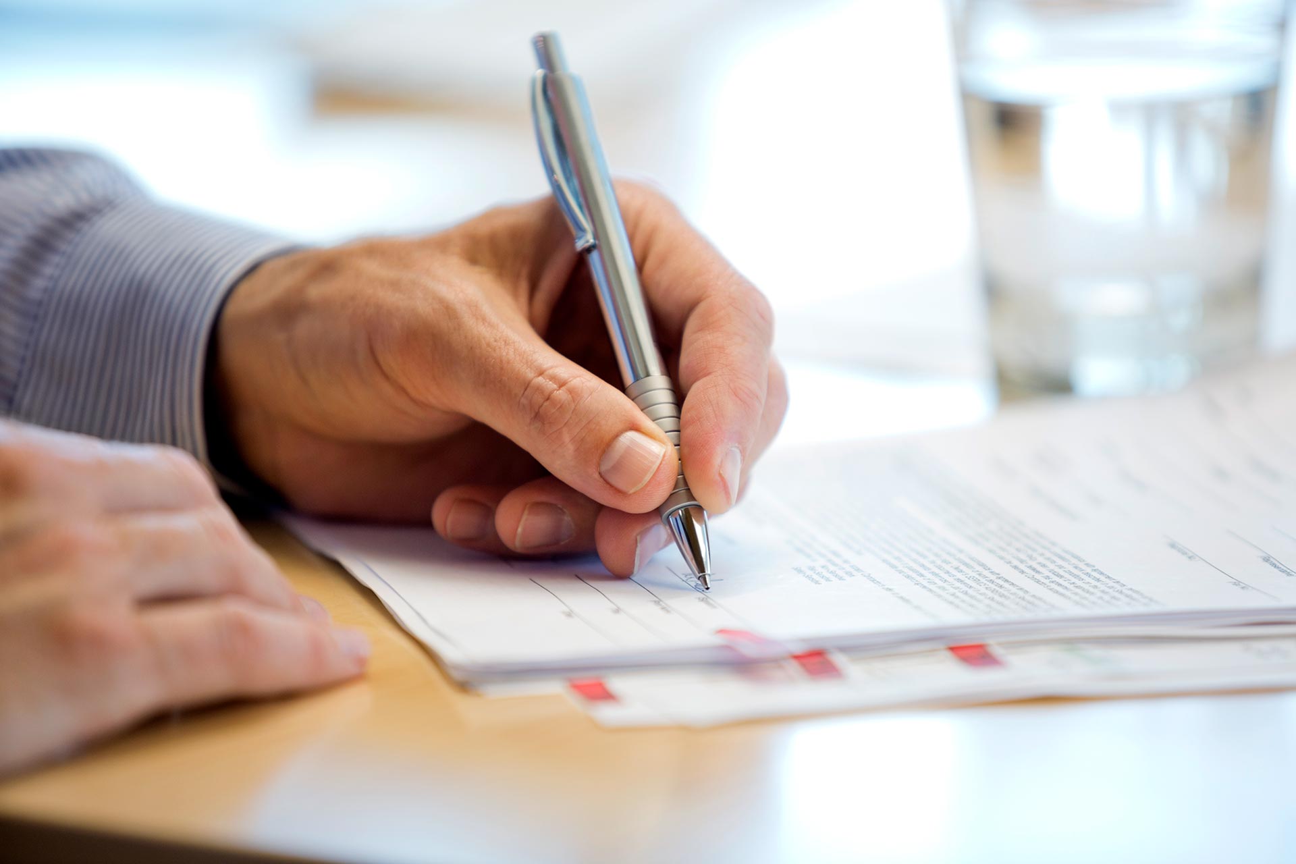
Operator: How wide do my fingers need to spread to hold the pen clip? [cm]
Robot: 0.6cm.
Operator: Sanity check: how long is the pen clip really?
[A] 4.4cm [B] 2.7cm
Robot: A
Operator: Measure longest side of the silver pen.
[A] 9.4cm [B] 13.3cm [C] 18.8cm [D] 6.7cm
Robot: B
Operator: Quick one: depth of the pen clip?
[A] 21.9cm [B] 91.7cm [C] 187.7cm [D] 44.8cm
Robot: D
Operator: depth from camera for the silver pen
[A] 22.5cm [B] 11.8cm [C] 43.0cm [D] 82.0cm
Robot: C
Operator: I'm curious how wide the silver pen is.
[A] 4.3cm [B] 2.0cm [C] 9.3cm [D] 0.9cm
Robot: D
